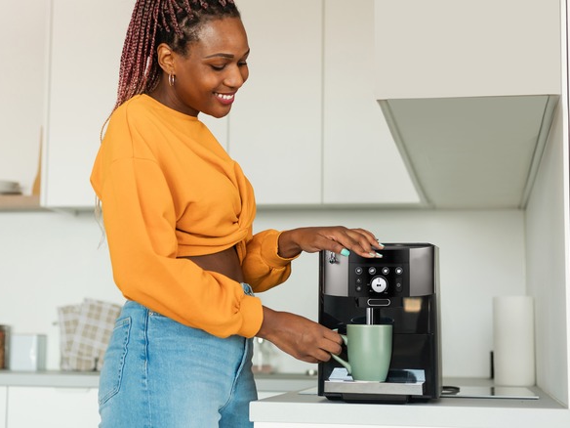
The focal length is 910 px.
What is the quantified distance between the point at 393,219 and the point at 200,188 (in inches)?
68.4

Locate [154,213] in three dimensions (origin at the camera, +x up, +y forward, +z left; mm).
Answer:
(1, 1255, 180)

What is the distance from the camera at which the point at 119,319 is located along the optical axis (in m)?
1.37

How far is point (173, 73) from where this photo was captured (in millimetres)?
1401

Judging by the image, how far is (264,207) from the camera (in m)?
2.93

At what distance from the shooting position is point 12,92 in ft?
11.0

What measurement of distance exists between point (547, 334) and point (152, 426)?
2.72ft

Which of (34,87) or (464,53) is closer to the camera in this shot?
(464,53)

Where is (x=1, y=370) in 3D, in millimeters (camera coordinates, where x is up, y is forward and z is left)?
(-524, 3020, 948)

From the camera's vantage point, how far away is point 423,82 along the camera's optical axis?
1.33 meters

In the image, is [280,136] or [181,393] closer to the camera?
[181,393]

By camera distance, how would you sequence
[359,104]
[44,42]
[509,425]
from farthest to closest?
[44,42] > [359,104] > [509,425]

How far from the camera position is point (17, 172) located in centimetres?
329

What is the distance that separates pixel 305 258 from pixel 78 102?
905mm

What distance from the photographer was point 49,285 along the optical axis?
324 centimetres

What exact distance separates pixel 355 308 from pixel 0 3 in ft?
8.18

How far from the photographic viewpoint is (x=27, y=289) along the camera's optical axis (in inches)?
128

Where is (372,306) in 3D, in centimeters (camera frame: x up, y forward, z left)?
(-14, 138, -13)

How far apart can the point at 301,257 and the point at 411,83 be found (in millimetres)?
1773

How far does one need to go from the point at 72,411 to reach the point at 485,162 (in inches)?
58.9

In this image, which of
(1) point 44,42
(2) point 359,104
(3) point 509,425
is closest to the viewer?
(3) point 509,425

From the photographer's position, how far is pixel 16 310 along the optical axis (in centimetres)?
325

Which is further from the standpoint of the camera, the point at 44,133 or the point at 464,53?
the point at 44,133
